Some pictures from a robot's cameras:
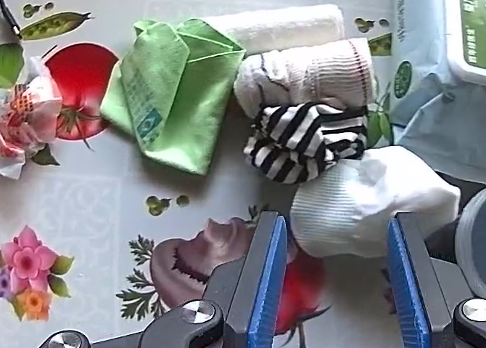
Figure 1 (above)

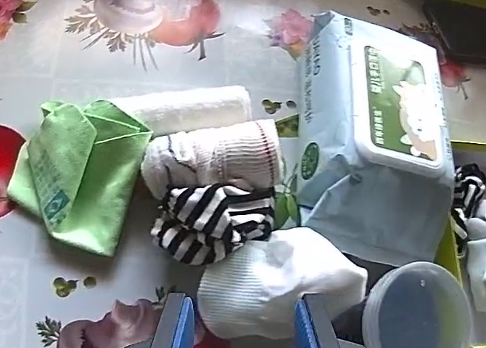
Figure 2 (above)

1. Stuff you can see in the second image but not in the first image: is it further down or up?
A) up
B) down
A)
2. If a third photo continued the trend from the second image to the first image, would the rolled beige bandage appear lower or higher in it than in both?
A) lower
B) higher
B)
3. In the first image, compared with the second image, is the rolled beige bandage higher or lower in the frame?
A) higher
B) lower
A)
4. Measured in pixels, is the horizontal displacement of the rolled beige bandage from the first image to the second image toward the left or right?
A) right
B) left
B)
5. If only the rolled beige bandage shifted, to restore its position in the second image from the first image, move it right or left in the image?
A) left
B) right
A)
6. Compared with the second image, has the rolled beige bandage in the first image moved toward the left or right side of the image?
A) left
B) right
B)
